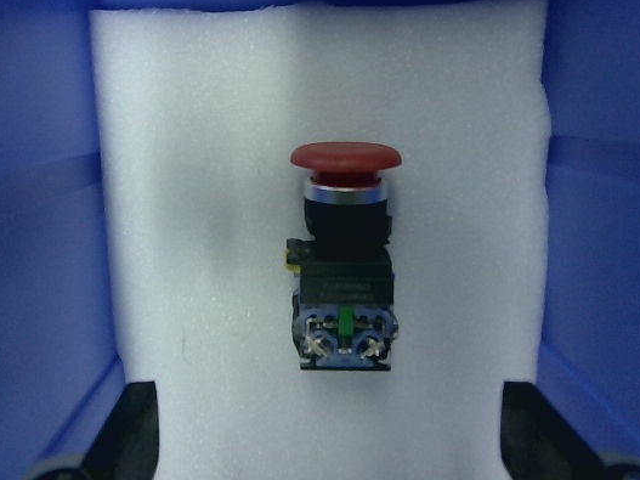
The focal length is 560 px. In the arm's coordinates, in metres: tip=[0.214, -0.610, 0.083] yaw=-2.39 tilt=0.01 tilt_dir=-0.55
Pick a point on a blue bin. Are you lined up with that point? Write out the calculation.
Blue bin: at (11, 373)
Where the gripper would land: (327, 342)
Error right in the picture ≈ -0.089 m
Error up in the picture ≈ 0.010 m, after correcting for the viewing angle (in raw pixels, the point is below the landing spot)
Picture right, in the arm's axes = (cos(yaw), sin(yaw)) = (cos(-2.39), sin(-2.39)) = (-0.731, -0.683)
Picture up, in the arm's axes = (-sin(yaw), cos(yaw)) = (0.683, -0.731)
Move = error right × picture right + error up × picture up = -0.089 × (-0.731, -0.683) + 0.010 × (0.683, -0.731) = (0.072, 0.053) m
Target = tip + move = (0.214, -0.610) + (0.072, 0.053) = (0.286, -0.557) m
Distance to move = √(0.072² + 0.053²) = 0.089 m
Lined up (within 0.02 m)? 0.089 ≥ 0.02, so no
